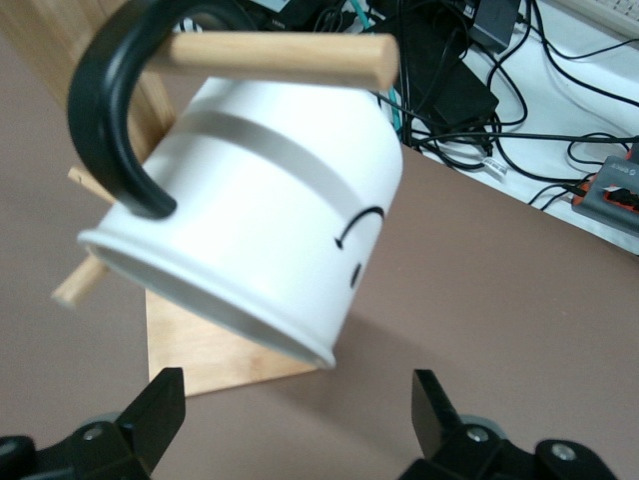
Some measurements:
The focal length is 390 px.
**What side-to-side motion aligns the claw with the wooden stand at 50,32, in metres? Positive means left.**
0.054

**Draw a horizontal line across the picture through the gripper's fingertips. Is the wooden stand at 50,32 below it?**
no

